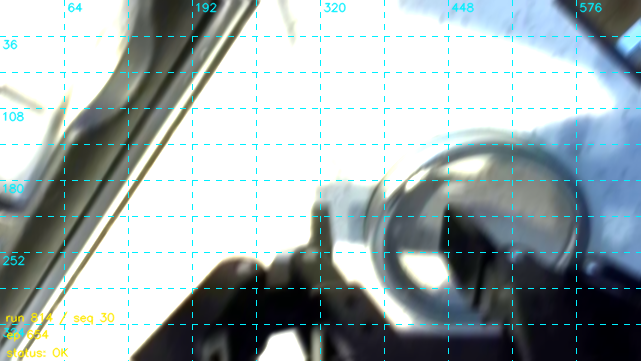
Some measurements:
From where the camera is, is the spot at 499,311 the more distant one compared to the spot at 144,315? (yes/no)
No.
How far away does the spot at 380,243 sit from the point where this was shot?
0.181 meters.
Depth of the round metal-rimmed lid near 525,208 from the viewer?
0.184 meters.
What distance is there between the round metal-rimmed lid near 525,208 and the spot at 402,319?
0.077 meters.
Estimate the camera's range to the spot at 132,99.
0.135 meters.
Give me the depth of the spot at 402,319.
0.207 meters.
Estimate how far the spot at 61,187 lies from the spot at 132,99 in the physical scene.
0.040 meters.
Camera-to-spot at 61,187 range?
0.142 meters.
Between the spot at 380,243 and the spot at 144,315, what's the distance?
0.124 meters.
